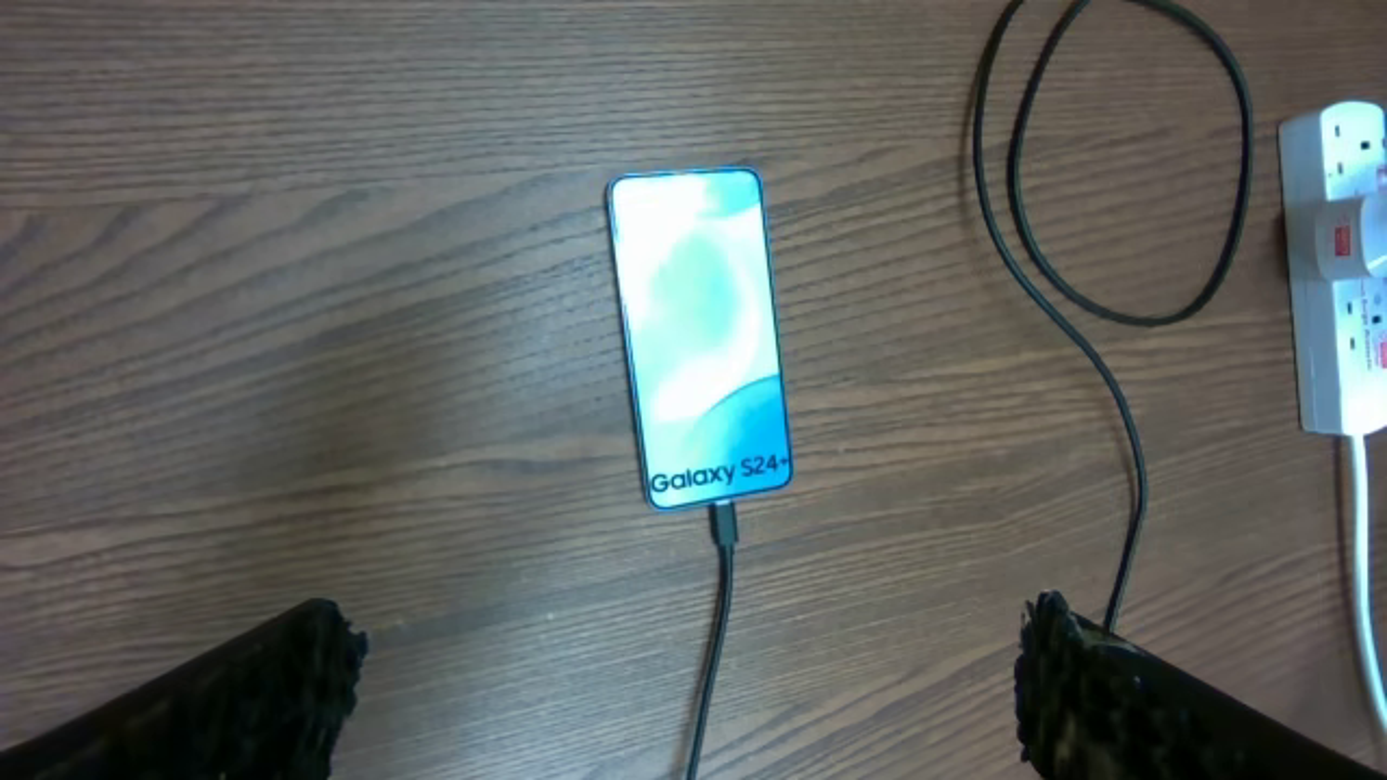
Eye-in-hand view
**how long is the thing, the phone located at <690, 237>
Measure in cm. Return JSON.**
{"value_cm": 15.7}

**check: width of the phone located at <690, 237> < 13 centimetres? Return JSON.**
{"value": true}

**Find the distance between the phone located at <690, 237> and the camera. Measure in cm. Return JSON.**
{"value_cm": 33.2}

